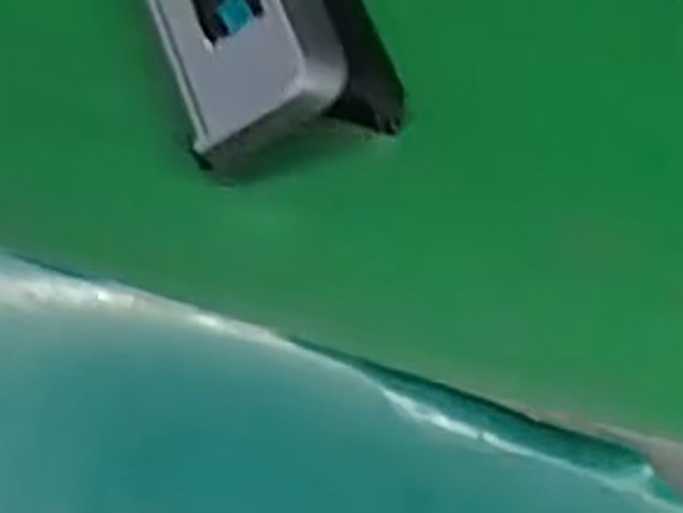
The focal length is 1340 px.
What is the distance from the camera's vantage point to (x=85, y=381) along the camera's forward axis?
25.1 cm

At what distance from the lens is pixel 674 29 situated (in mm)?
327

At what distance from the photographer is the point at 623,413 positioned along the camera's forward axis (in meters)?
0.317

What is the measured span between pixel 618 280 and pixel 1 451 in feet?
0.501

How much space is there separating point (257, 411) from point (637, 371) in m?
0.113

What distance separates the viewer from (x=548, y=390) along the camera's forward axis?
317mm

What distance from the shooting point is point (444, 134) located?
1.060 ft

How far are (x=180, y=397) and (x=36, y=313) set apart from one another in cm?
3.6

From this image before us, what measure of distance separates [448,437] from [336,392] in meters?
0.022

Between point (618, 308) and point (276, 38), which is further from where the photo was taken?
point (618, 308)

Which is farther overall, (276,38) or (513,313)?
(513,313)

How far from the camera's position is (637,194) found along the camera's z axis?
323mm

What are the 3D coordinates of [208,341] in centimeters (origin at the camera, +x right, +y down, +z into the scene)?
(-2.5, 1.6, 25.2)

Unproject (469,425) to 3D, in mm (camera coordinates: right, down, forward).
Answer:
(24, 32, 251)

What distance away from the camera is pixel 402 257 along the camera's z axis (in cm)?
31.9

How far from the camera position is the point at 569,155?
324 mm

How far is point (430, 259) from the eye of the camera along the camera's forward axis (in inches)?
12.58

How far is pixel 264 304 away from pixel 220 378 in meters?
0.063

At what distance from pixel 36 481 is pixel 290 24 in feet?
0.349

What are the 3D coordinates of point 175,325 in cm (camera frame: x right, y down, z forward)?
(-3.1, 1.3, 25.5)
